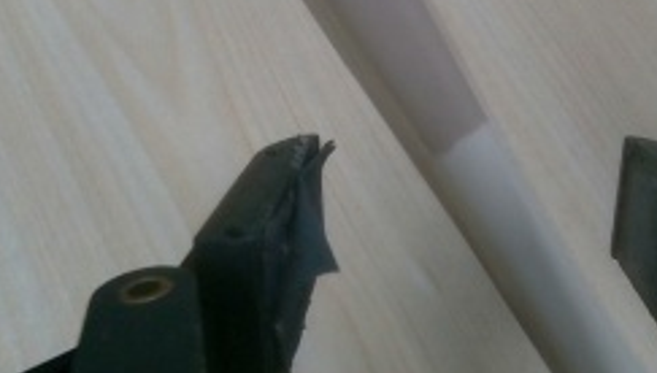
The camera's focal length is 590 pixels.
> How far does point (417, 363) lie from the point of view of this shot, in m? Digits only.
0.135
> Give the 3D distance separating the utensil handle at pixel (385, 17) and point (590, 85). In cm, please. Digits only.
5.9
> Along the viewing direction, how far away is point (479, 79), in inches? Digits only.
5.9
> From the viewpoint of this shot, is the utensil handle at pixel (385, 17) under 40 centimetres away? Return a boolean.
true
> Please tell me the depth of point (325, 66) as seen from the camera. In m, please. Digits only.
0.154
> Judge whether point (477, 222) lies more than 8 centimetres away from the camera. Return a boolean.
true
